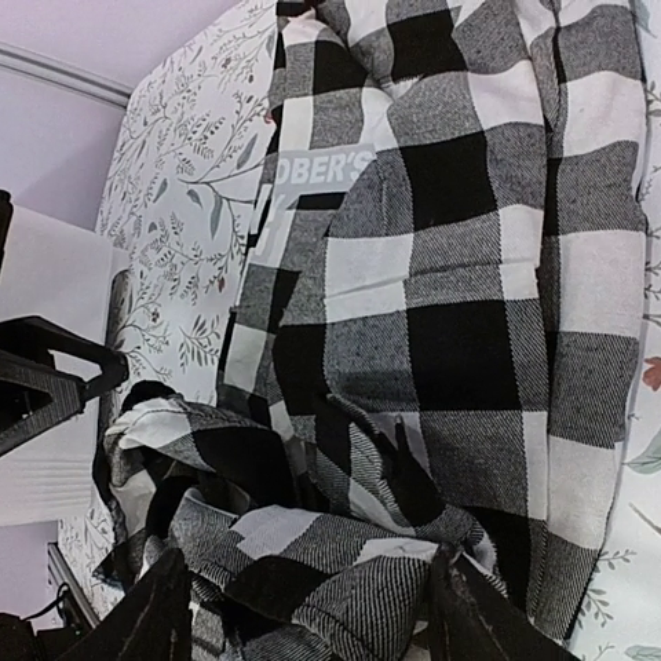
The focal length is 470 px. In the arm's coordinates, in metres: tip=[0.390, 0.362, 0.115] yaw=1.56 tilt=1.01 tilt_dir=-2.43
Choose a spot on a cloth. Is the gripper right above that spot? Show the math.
Cloth: at (439, 310)
Spot straight below the gripper: (453, 524)
Offset right in the image ~ -0.008 m
Offset up in the image ~ 0.074 m
Image right, in the arm's axes = (cos(yaw), sin(yaw)) = (cos(1.56), sin(1.56)) = (0.011, 1.000)
Image up, in the arm's axes = (-sin(yaw), cos(yaw)) = (-1.000, 0.011)
Move = offset right * image right + offset up * image up = -0.008 * (0.011, 1.000) + 0.074 * (-1.000, 0.011) = (-0.074, -0.007) m
Goal = tip + move = (0.390, 0.362) + (-0.074, -0.007) = (0.316, 0.355) m
Distance to move = sqrt((-0.074)**2 + (-0.007)**2) = 0.074 m
Lined up (within 0.02 m)? 0.074 >= 0.02, so no
